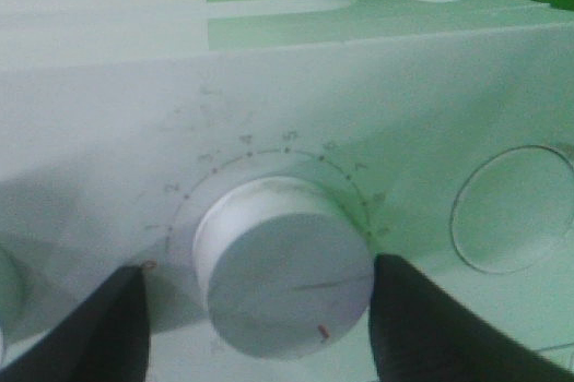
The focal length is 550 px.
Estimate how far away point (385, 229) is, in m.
0.128
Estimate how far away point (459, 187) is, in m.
0.127
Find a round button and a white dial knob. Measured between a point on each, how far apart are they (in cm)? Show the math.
Round button: pixel (514, 206), depth ≈ 13.2 cm
White dial knob: pixel (282, 267), depth ≈ 11.0 cm
Gap in the image plane ≈ 5.8 cm
Depth gap = 13.2 - 11.0 = 2.2 cm
Straight-line distance = √(gap in the image plane² + depth gap²) = √(5.8² + 2.2²) = 6.2 cm
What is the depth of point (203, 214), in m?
0.119
